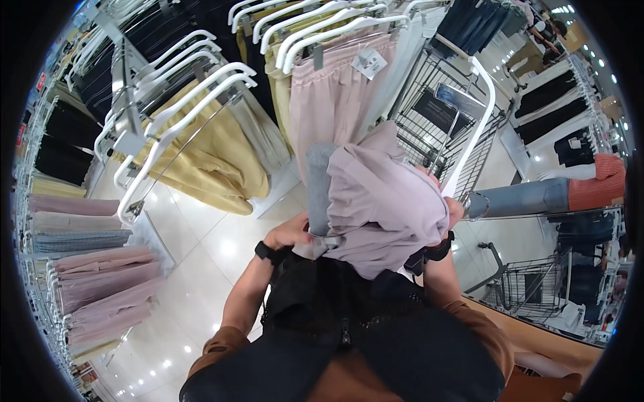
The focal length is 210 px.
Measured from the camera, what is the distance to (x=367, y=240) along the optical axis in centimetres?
29.2

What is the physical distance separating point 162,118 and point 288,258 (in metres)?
0.515

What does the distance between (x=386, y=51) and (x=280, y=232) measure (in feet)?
1.684

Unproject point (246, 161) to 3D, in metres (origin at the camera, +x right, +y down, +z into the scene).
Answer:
(-0.324, -0.167, 0.783)

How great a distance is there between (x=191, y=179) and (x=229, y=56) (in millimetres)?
420

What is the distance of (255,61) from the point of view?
436mm

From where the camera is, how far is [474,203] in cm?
135.3

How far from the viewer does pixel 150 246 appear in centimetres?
125.1

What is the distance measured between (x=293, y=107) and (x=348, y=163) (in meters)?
0.302

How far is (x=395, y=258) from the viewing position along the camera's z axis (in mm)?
282

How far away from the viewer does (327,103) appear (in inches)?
18.19

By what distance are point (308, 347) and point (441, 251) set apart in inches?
9.90

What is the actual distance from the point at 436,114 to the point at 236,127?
2.885ft

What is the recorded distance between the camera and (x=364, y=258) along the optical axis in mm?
323

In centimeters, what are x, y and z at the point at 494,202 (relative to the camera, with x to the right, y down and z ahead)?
(141.5, -0.3, 131.3)

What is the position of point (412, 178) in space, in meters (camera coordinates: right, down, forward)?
(0.093, -0.026, 0.208)

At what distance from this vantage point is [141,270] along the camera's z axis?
1.191 meters

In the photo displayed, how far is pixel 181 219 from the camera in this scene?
4.606 ft
